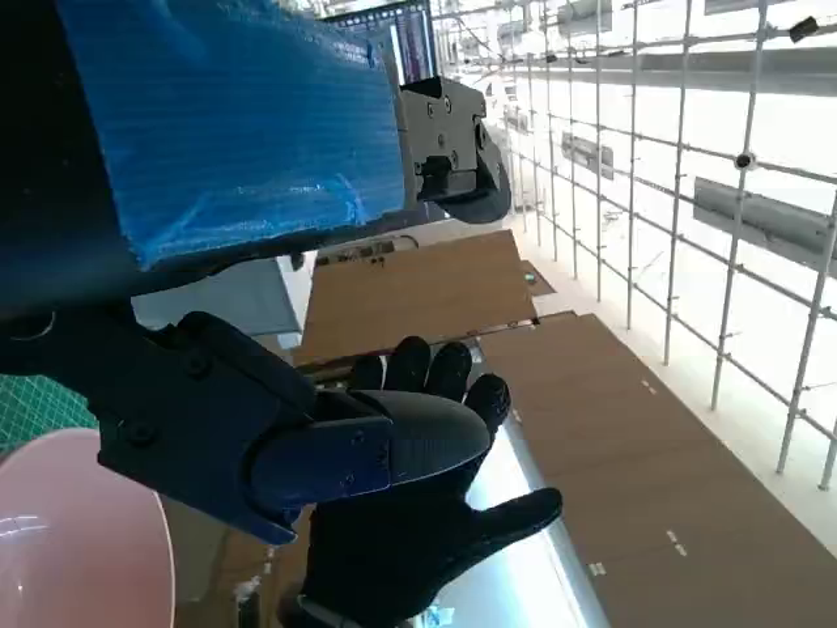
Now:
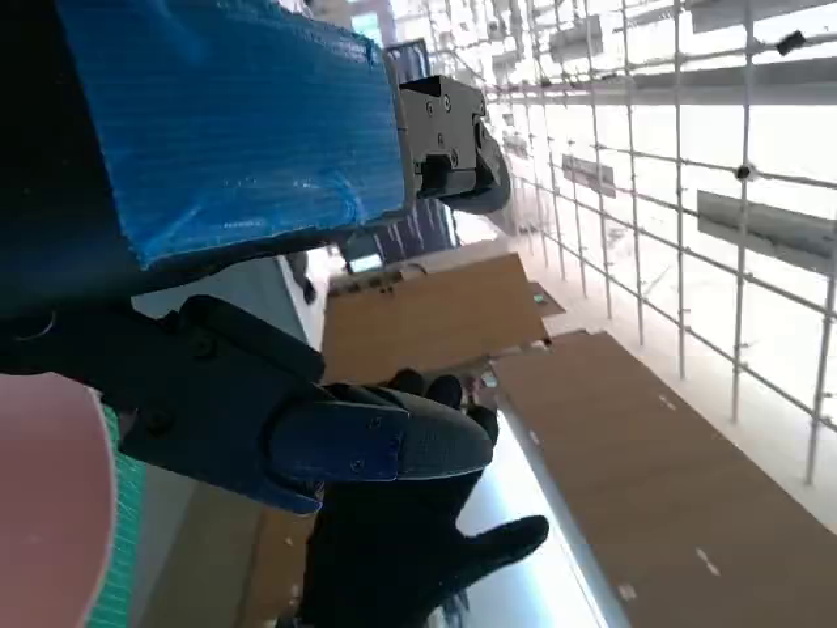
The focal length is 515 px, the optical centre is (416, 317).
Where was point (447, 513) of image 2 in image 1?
moved
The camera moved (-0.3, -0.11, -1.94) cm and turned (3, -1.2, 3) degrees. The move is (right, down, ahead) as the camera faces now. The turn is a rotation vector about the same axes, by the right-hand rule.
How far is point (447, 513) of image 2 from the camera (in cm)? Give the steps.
Same point in image 1: it moved, so can't triangulate
Estimated depth: about 31.3 cm
